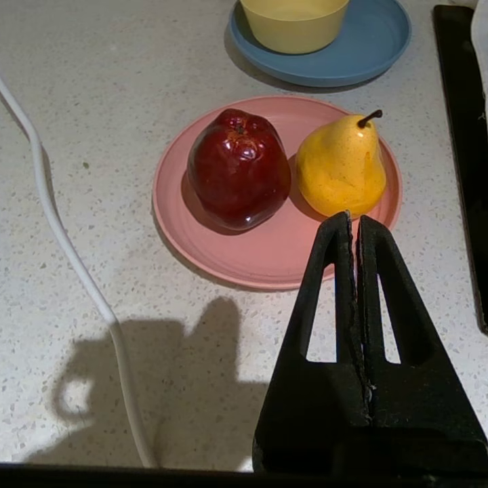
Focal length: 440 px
To push the yellow pear at pixel (339, 160) off the farther of the photo's left and right edges, which side of it do I poke, left or right?
right
Moving from the red apple at pixel (239, 175) to the yellow pear at pixel (339, 160), does the horizontal pixel coordinate increase?
yes
